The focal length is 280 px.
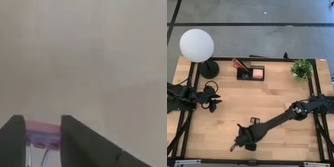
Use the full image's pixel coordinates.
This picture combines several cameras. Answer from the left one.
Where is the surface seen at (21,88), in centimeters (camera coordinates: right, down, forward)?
(-2.7, 0.2, 12.3)

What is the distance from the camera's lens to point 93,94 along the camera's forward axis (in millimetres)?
134

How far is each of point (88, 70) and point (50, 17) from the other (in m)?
0.029

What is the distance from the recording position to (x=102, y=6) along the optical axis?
126 millimetres

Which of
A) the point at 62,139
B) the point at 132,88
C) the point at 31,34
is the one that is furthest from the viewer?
the point at 132,88

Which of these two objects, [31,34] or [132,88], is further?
[132,88]

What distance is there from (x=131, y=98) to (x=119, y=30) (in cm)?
3.3

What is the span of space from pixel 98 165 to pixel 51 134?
3.9 centimetres

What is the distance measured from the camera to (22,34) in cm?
11.8

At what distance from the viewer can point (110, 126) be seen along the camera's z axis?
141 mm

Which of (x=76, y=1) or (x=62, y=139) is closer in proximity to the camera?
(x=62, y=139)

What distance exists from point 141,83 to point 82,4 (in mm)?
47

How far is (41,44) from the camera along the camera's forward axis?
0.121m

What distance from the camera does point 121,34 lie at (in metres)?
0.132

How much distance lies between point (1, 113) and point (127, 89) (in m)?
0.060

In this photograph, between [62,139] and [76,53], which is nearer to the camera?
[62,139]

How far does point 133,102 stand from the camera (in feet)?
0.465

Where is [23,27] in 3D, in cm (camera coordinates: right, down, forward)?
(-2.5, -2.4, 11.7)

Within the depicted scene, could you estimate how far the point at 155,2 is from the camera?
13.3cm

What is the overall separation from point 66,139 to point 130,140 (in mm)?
64

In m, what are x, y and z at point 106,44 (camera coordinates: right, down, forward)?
(0.010, -0.018, 0.131)

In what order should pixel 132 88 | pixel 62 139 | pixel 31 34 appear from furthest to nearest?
pixel 132 88 → pixel 31 34 → pixel 62 139

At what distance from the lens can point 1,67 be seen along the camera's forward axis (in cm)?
11.8
